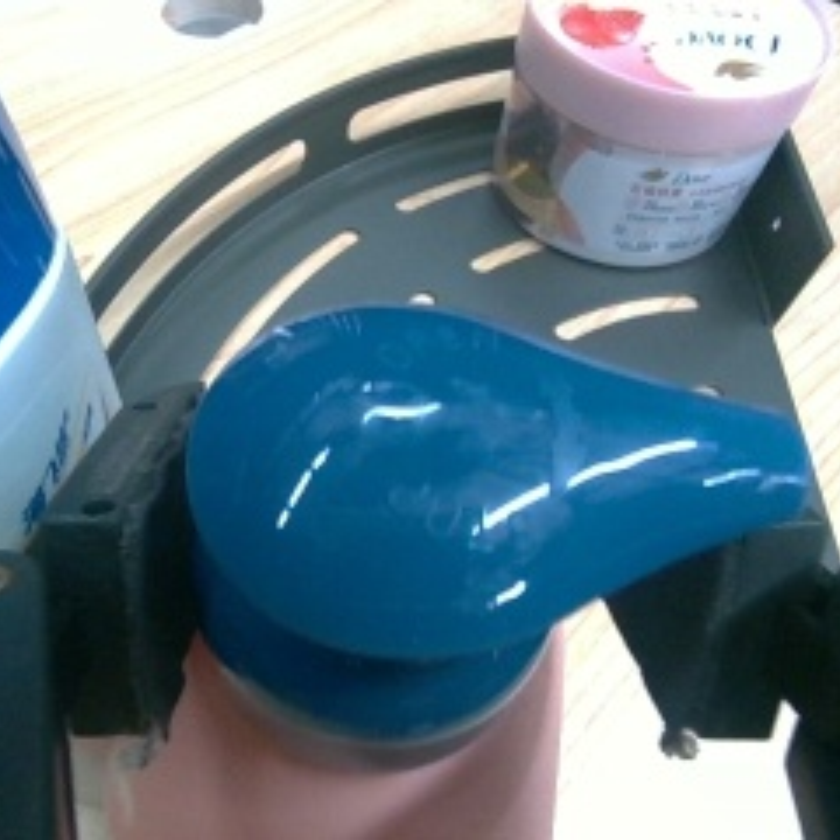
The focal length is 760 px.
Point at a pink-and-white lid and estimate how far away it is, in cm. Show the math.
Location: (684, 75)
Opposite edges: (526, 77), (817, 77)
Size in the image = 817 - 526 = 291 px
True size: about 8.5 cm
Distance from the camera = focal length * true size / size in the image = 760 * 8.5 / 291 = 22.2 cm
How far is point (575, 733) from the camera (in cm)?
18.8
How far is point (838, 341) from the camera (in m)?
0.26
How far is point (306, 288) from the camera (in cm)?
26.7
